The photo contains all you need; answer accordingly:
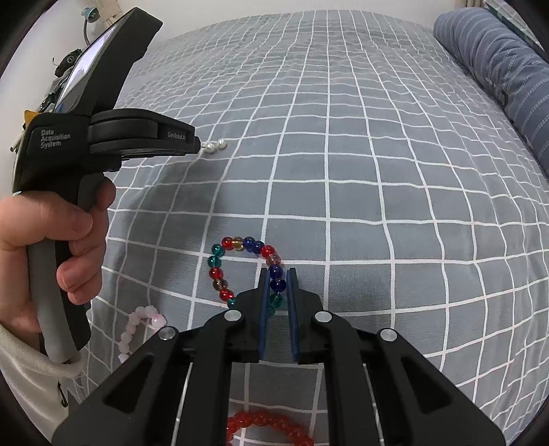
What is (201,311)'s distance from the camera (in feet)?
0.466

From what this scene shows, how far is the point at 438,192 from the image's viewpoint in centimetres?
16.1

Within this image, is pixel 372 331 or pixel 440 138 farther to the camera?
pixel 440 138

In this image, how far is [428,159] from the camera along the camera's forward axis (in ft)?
0.602

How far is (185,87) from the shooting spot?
37.5 centimetres

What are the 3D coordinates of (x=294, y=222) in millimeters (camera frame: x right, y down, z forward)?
(11, -1, 167)

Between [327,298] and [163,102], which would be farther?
[163,102]

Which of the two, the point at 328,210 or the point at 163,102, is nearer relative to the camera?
the point at 328,210

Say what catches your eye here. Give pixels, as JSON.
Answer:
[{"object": "multicoloured bead bracelet", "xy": [219, 271]}, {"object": "red bead bracelet", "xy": [267, 425]}, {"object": "pink bead bracelet", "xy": [134, 322]}]

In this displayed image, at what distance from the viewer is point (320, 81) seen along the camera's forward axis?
0.980 ft

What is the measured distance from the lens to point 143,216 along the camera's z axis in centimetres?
19.3

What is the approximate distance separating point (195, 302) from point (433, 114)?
38.3cm

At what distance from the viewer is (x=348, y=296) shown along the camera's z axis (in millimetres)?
135

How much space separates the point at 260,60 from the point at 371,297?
51.6 centimetres

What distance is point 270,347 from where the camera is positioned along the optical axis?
0.413 ft

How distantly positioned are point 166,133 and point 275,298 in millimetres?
123

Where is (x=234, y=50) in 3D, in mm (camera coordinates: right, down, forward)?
(-142, -527, 472)

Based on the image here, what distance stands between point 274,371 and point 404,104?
1.193ft
